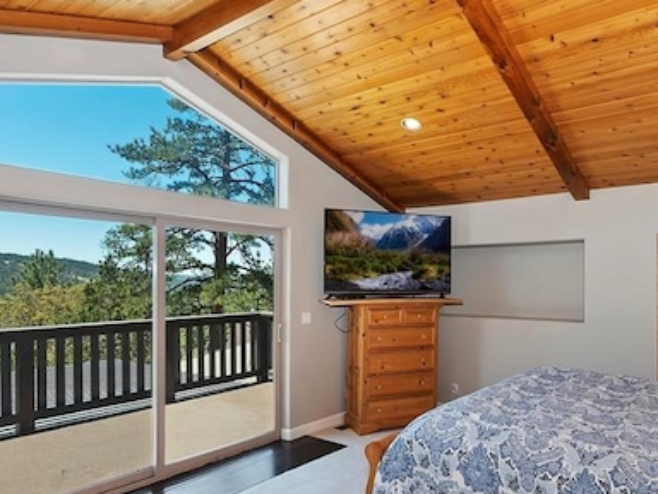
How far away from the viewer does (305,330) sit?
4671mm

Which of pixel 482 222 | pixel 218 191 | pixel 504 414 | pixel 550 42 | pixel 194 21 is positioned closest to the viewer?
pixel 504 414

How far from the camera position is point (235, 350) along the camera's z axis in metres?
4.34

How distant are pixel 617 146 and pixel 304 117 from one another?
2.59m

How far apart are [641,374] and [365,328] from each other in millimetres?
2481

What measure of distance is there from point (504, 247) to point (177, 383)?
3.64 m

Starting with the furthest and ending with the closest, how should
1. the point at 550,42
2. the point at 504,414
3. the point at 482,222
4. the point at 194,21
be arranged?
1. the point at 482,222
2. the point at 194,21
3. the point at 550,42
4. the point at 504,414

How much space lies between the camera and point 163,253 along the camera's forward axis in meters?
3.82

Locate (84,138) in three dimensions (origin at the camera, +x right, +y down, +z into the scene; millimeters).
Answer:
(-1554, -695, 3544)

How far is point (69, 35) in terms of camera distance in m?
3.35

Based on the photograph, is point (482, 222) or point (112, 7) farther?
point (482, 222)

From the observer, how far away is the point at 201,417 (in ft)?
13.6

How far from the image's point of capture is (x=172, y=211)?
3.82 meters

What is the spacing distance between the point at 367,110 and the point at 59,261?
7.92 feet

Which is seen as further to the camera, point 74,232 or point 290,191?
point 290,191

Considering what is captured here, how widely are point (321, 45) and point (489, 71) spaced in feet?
3.75

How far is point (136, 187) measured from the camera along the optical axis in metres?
3.65

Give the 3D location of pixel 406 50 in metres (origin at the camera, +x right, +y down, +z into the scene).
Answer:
(0.53, -1.29, 3.31)

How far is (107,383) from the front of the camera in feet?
11.9

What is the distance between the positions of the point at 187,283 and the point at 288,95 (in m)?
1.70

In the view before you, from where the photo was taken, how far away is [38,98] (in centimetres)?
339

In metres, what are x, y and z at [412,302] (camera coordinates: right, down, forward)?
(0.80, 0.53, 4.62)

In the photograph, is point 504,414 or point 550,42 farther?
point 550,42
